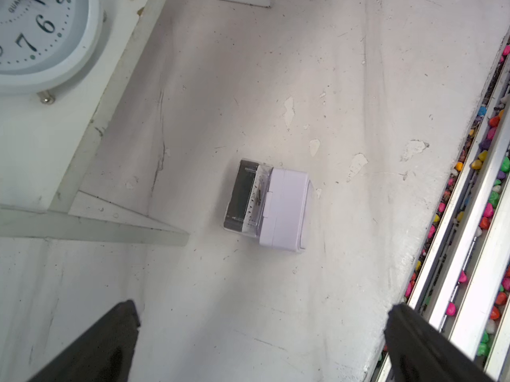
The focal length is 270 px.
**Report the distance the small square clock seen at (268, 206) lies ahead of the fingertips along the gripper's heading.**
11.7 cm

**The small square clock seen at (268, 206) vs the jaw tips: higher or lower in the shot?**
higher

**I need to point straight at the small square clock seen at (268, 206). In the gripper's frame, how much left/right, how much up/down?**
right by 0.2 cm, then down by 3.6 cm

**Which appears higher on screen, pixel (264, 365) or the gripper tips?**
the gripper tips

